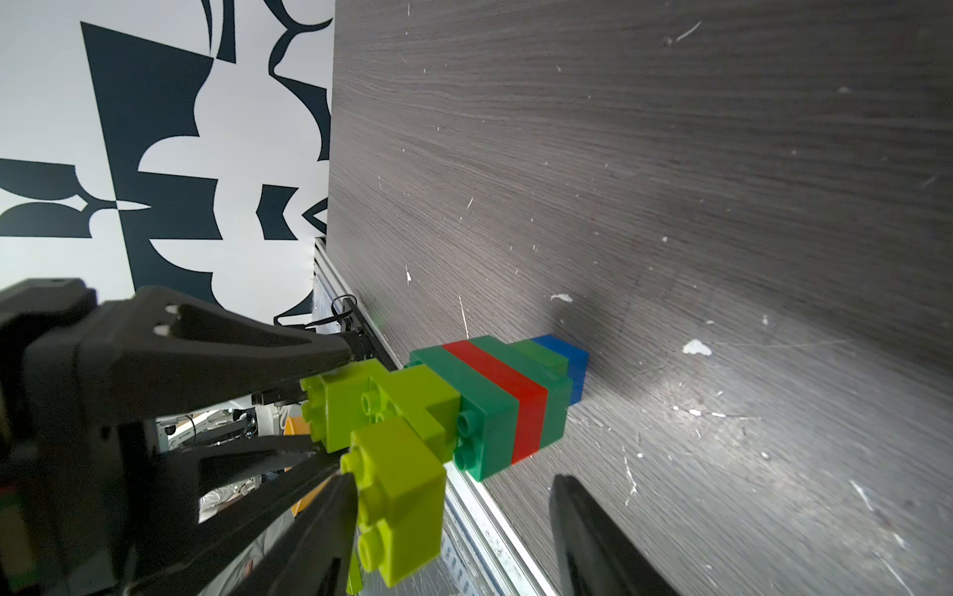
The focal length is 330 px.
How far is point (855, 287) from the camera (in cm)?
11.5
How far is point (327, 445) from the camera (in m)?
0.15
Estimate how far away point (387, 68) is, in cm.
38.8
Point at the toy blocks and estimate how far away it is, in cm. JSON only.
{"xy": [495, 409], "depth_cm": 13.9}
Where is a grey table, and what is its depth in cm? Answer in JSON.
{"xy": [671, 154], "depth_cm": 15.6}
